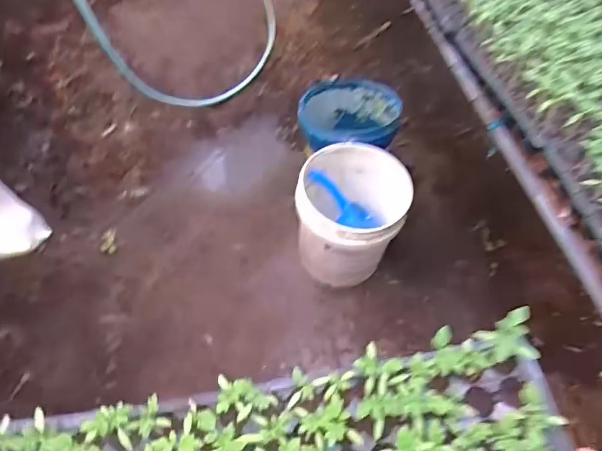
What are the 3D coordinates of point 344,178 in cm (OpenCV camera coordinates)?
(13.0, -14.1, 142.6)

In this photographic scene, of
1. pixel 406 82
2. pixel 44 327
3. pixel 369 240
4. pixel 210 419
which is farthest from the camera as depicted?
pixel 406 82

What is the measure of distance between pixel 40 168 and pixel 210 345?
3.034 feet

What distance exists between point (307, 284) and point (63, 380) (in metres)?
0.668

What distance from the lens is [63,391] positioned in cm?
123.3

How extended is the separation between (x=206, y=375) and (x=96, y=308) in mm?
373

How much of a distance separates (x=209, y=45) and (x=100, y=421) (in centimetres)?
175.9

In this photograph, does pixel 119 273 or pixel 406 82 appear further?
pixel 406 82

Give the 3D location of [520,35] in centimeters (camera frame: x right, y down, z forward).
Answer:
(31.9, -27.7, 68.0)

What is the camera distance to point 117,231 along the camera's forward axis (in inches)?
61.51

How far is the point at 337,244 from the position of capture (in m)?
1.186

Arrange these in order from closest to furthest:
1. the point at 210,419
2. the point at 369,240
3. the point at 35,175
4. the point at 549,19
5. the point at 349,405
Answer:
the point at 210,419
the point at 349,405
the point at 549,19
the point at 369,240
the point at 35,175

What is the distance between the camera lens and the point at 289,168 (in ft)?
4.961

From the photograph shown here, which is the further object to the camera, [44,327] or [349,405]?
[44,327]

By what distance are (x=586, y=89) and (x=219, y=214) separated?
1.114 meters

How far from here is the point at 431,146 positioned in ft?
5.769

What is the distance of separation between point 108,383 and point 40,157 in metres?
0.891

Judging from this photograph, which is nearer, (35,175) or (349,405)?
(349,405)

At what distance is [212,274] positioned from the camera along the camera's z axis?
139.5 cm

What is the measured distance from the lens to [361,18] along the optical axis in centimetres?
227.6

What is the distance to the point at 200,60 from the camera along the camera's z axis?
75.88 inches

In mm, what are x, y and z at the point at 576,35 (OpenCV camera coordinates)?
(426, -294, 717)

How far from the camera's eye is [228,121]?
1890mm
